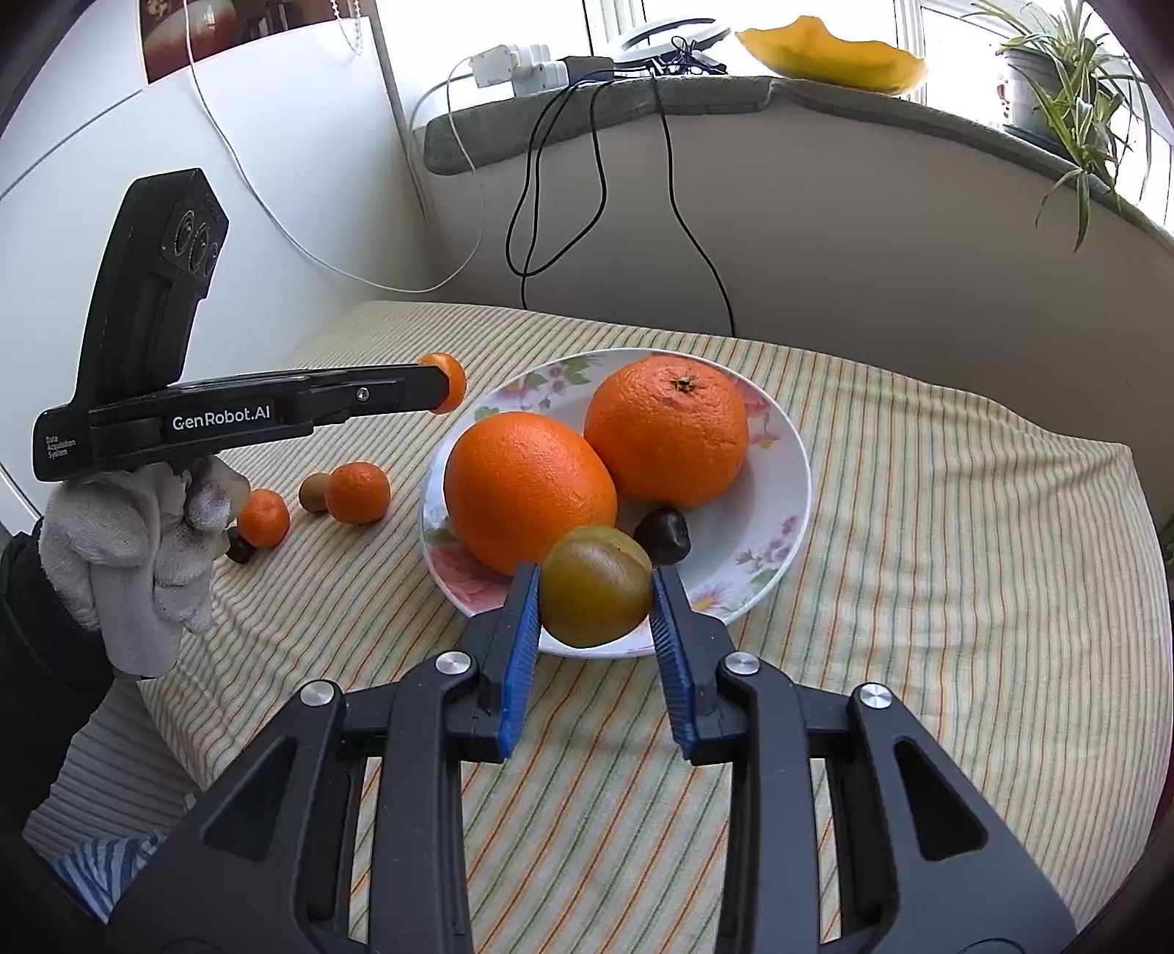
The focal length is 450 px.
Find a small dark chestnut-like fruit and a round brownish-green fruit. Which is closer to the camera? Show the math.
Small dark chestnut-like fruit: at (662, 536), depth ≈ 17.8 cm
Round brownish-green fruit: at (596, 585), depth ≈ 10.4 cm
Compare the depths: 10.4 < 17.8
Answer: round brownish-green fruit
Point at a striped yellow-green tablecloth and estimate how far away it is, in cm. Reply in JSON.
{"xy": [918, 529], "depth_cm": 17.9}
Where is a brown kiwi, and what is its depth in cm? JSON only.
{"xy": [316, 492], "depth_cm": 24.1}
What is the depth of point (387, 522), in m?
0.237
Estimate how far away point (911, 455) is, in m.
0.207
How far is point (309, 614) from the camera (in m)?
0.197
